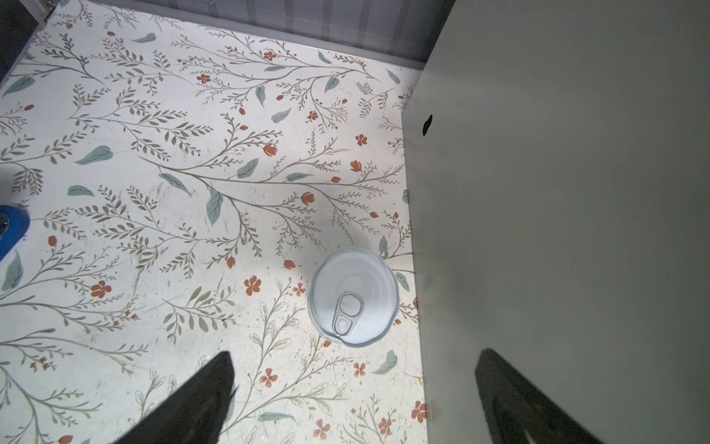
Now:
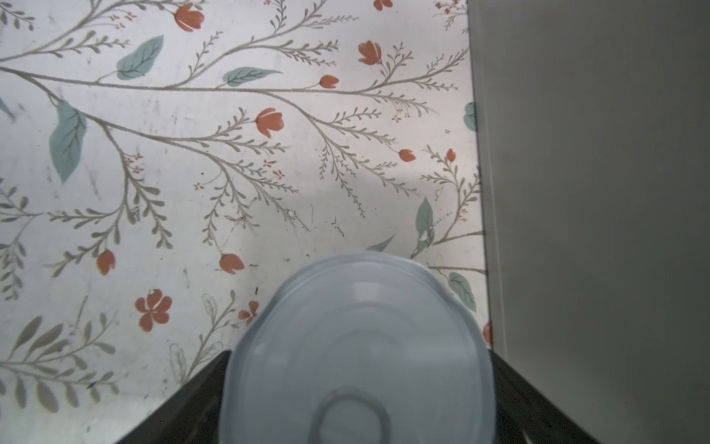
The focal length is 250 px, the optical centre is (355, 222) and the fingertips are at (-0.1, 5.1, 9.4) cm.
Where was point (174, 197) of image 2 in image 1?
[263, 233]
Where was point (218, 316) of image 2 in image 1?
[283, 289]
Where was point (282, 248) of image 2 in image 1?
[313, 258]
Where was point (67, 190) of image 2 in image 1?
[213, 228]
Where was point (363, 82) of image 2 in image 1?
[353, 180]
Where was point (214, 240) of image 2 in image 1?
[281, 253]
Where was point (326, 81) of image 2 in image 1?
[335, 179]
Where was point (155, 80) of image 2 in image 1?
[254, 178]
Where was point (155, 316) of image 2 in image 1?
[253, 288]
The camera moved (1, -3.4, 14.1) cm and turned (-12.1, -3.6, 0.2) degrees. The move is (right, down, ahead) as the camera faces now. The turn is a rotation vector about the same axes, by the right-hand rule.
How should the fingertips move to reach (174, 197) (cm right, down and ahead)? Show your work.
Match in image 1: (263, 233)
Lens distortion: small
Without the rotation = (263, 233) rotated by (12.1, 3.6, -0.2) degrees = (279, 180)
Parallax in x = 279 - 174 = 105 px
Pixels from centre = 279 - 355 = -76 px
Depth = (focal length * move right - pixels from centre * move ahead) / parallax = (250 * 1 - (-76) * 14.1) / 105 = (250 - (-1071.6)) / 105 = 1321.6 / 105 = 12.6 cm
Right of the camera = (x - centre x) * depth / focal length = (174 - 355) * 12.6 / 250 = -9.1 cm
Down from the camera = (y - centre y) * depth / focal length = (197 - 222) * 12.6 / 250 = -1.3 cm
From the fingertips = (right, down, depth) - fingertips = (-9.1, -1.3, 12.6) - (-0.1, 5.1, 9.4) = (-9.0, -6.4, 3.2) cm
Between the fingers? no
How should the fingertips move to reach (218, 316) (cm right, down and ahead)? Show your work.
Match in image 1: (283, 289)
Lens distortion: small
Without the rotation = (283, 289) rotated by (12.1, 3.6, -0.2) degrees = (302, 234)
Parallax in x = 302 - 218 = 84 px
Pixels from centre = 302 - 355 = -53 px
Depth = (focal length * move right - pixels from centre * move ahead) / parallax = (250 * 1 - (-53) * 14.1) / 84 = (250 - (-747.3)) / 84 = 997.3 / 84 = 11.9 cm
Right of the camera: about -6.5 cm
Down from the camera: about 4.2 cm
From the fingertips = (right, down, depth) - fingertips = (-6.5, 4.2, 11.9) - (-0.1, 5.1, 9.4) = (-6.4, -0.9, 2.5) cm
Between the fingers? no
